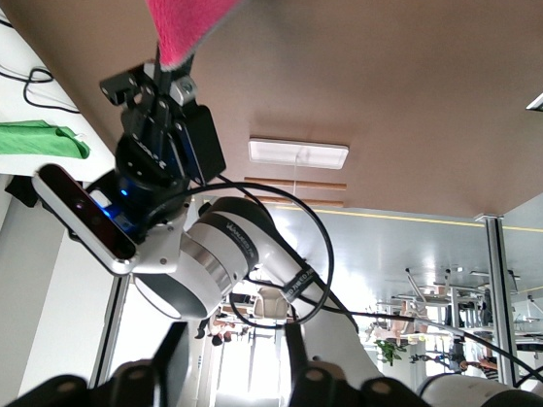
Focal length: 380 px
Could you check which is nearer to the camera, the surface at 227,199 or the towel at 192,7?
A. the surface at 227,199
B. the towel at 192,7
B

Now find how far the surface at 7,101 is from the towel at 192,7.
A. 47.9 cm
B. 29.5 cm
C. 77.8 cm
C

Checking: how far is the surface at 467,175 from my camera right now?
A. 98.8 cm
B. 142.2 cm
A

i need the depth for the surface at 6,120
A. 145.2 cm
B. 61.7 cm
C. 94.7 cm
D. 222.8 cm
C

Is the camera more than 180 cm away from the surface at 244,179?
A. Yes
B. No
B

Estimate the camera's range to the surface at 260,5.
A. 55.0 cm
B. 215.4 cm
C. 86.7 cm
D. 136.7 cm
A

